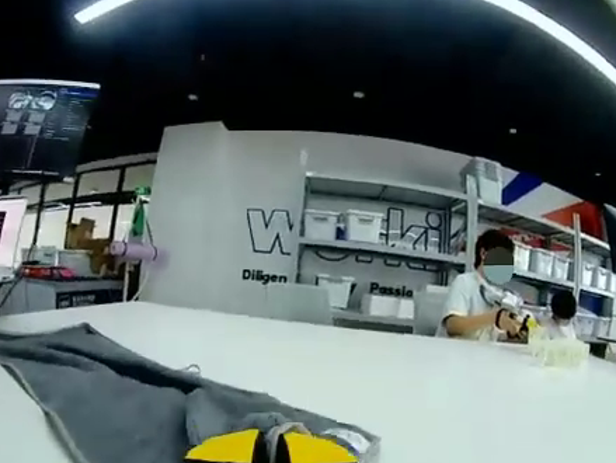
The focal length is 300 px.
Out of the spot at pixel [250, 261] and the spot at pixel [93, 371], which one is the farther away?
I think the spot at pixel [250, 261].
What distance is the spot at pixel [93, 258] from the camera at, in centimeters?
About 240cm from the camera.
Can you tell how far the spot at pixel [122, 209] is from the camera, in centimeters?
Estimated at 363cm.
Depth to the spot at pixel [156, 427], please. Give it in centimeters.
Somewhere near 24cm.
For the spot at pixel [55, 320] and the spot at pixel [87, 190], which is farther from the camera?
The spot at pixel [87, 190] is the farther one.
